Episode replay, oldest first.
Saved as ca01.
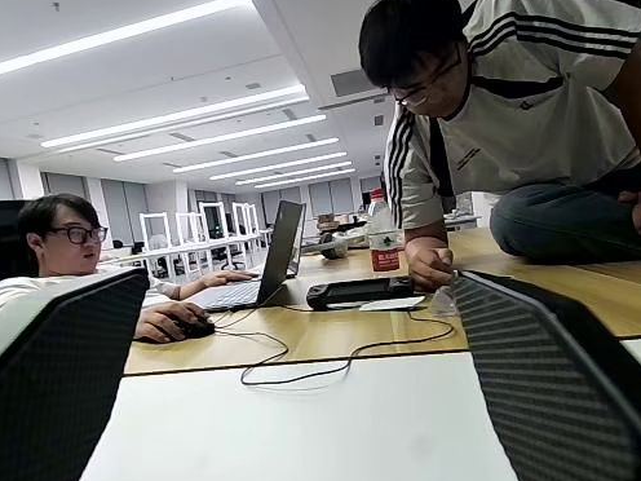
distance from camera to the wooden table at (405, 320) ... 586 mm
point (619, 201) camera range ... 817 mm
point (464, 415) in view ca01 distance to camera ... 308 mm
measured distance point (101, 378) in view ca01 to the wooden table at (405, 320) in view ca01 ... 548 mm
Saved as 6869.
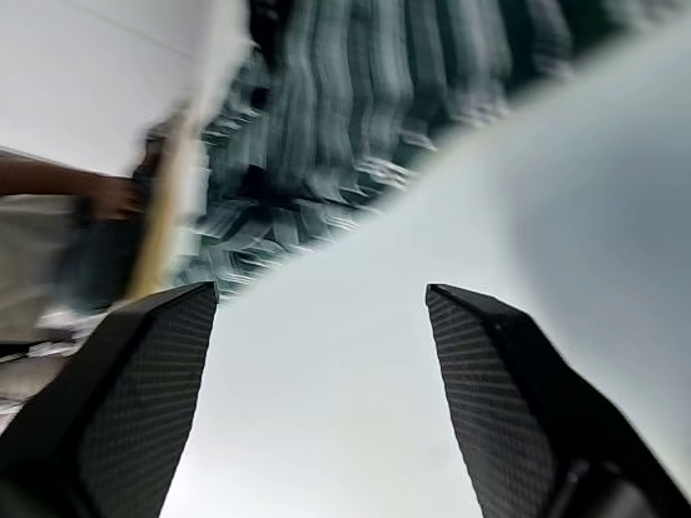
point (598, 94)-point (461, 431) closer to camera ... Point (461, 431)
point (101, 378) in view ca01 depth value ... 73 mm
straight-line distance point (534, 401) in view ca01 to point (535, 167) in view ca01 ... 1006 mm
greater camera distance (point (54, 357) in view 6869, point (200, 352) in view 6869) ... Point (54, 357) in view 6869
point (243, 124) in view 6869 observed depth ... 363 mm
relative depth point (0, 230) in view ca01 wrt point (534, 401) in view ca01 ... 960 mm
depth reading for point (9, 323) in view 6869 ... 860 mm
